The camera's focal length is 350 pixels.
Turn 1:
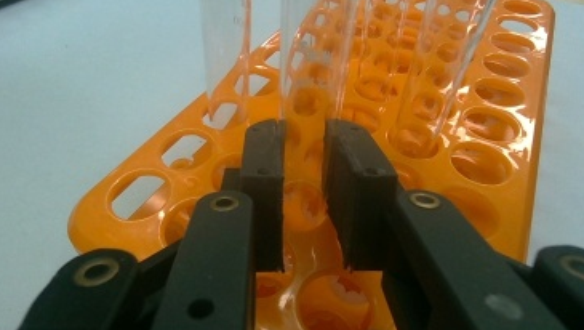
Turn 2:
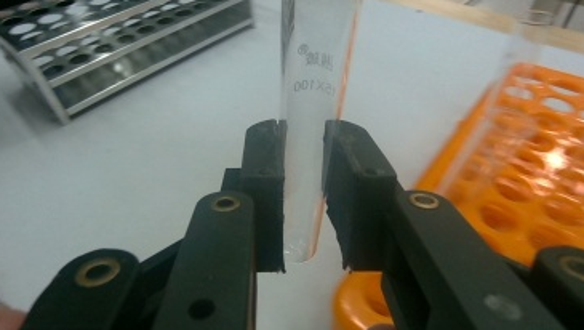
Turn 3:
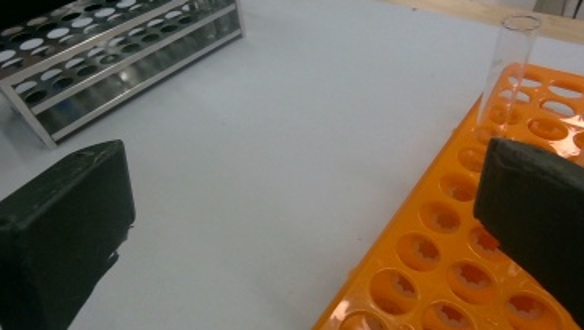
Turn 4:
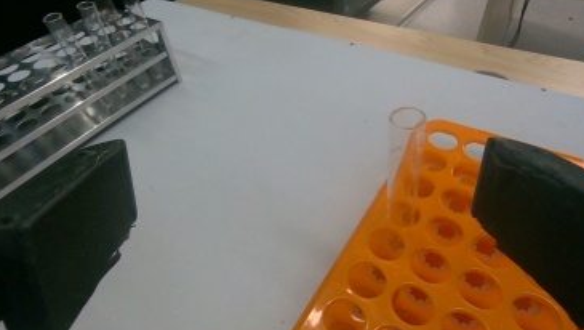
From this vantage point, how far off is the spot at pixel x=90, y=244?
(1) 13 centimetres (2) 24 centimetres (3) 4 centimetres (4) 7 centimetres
(4) 7 centimetres
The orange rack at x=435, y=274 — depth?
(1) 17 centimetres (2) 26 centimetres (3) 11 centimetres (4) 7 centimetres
(1) 17 centimetres
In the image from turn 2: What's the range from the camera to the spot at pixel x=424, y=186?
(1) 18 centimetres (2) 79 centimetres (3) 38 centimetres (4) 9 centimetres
(1) 18 centimetres
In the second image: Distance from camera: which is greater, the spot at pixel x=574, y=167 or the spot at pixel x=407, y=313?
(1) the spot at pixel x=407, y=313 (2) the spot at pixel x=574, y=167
(2) the spot at pixel x=574, y=167
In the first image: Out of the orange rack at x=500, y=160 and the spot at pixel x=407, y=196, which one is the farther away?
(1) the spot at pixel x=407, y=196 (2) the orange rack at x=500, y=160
(2) the orange rack at x=500, y=160
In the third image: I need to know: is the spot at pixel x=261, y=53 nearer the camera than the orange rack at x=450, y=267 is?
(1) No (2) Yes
(1) No
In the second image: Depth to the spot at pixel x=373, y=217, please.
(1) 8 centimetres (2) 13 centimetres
(1) 8 centimetres
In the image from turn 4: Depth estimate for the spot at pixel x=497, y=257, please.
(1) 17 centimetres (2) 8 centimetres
(1) 17 centimetres
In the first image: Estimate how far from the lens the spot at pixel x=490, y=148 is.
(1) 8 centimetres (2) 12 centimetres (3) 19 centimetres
(2) 12 centimetres
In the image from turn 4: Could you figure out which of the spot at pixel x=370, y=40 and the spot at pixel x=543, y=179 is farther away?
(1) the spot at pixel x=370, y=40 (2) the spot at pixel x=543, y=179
(1) the spot at pixel x=370, y=40
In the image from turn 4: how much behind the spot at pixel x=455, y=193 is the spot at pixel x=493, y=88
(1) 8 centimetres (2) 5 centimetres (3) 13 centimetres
(3) 13 centimetres
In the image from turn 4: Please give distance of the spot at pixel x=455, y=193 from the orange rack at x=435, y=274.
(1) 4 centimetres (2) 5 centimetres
(2) 5 centimetres
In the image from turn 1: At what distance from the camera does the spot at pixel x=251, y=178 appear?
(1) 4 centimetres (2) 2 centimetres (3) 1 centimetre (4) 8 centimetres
(4) 8 centimetres
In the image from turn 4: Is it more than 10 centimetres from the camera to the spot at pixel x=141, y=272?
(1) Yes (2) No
(1) Yes
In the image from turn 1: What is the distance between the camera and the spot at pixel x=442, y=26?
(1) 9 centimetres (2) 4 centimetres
(1) 9 centimetres
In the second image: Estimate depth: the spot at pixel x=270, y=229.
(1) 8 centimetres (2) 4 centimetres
(1) 8 centimetres
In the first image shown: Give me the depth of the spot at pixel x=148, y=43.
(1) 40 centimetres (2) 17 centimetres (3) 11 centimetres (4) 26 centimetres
(4) 26 centimetres
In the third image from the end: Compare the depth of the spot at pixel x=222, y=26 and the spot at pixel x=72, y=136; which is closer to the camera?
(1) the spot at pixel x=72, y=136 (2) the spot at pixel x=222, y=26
(1) the spot at pixel x=72, y=136
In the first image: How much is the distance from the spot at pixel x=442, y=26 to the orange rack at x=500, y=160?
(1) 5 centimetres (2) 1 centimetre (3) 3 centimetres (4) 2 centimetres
(1) 5 centimetres
